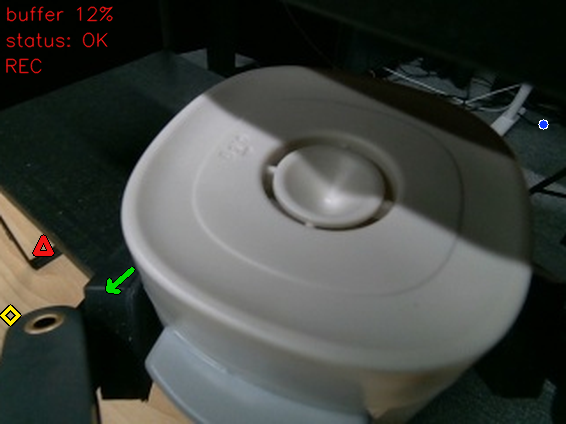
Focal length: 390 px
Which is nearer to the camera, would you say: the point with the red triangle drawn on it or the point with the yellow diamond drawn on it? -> In the comparison between the point with the red triangle drawn on it and the point with the yellow diamond drawn on it, the closer to the camera is the point with the yellow diamond drawn on it.
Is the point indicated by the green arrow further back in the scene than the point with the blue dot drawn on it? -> No
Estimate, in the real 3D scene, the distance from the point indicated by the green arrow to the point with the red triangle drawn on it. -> The distance separating the point indicated by the green arrow and the point with the red triangle drawn on it is roughly 0.403 metres.
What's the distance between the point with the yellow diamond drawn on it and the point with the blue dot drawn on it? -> The distance from the point with the yellow diamond drawn on it to the point with the blue dot drawn on it is 2.120 metres.
